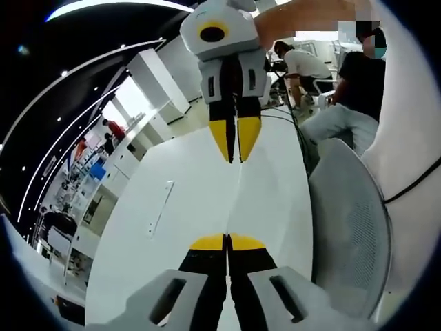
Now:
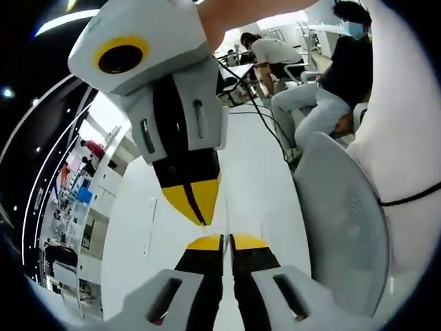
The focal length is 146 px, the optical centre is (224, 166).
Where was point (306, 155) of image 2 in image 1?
[323, 160]
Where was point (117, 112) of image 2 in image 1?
[143, 99]
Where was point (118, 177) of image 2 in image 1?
[135, 161]
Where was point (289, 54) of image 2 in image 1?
[319, 68]
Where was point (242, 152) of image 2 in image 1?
[264, 151]
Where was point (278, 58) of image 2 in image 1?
[309, 72]
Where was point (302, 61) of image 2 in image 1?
[330, 78]
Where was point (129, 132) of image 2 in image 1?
[153, 119]
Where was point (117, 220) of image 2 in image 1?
[126, 200]
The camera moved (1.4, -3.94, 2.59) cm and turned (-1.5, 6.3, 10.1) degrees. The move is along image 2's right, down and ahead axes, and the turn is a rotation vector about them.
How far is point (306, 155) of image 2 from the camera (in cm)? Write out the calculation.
Same point in image 1: (323, 160)
Lens distortion: too large to triangulate
Depth by eye ≈ 31.0 cm
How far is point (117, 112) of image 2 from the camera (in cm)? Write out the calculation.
Same point in image 1: (143, 99)
Lens distortion: too large to triangulate
Depth by eye ≈ 370.6 cm
